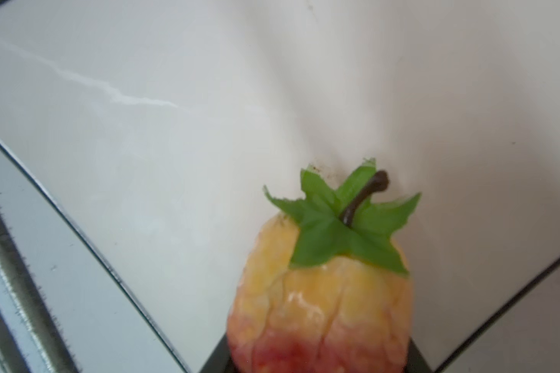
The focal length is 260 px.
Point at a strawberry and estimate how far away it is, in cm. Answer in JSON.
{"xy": [320, 318], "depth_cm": 5.9}
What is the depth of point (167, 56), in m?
0.105
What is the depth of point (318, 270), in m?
0.063
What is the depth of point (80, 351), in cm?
12.0
